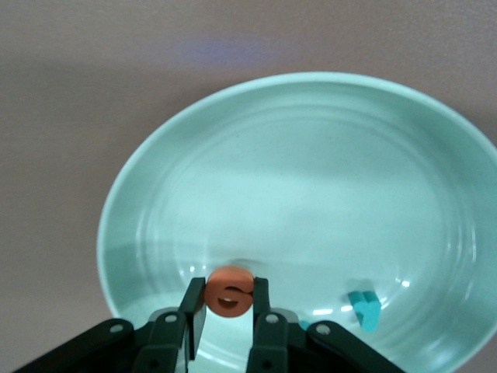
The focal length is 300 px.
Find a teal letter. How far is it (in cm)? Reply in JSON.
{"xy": [365, 308], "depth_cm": 16.8}
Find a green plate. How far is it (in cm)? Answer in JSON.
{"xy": [311, 155], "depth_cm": 14.0}
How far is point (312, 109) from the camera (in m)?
0.13
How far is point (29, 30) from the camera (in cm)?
12.9
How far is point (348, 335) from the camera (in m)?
0.11
